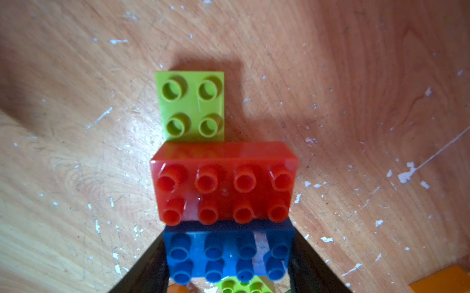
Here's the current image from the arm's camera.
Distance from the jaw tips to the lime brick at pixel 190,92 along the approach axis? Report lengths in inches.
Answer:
Close to 0.7in.
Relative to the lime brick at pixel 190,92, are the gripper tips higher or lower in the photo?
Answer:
The gripper tips are lower in the photo.
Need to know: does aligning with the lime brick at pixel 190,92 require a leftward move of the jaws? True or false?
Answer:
True
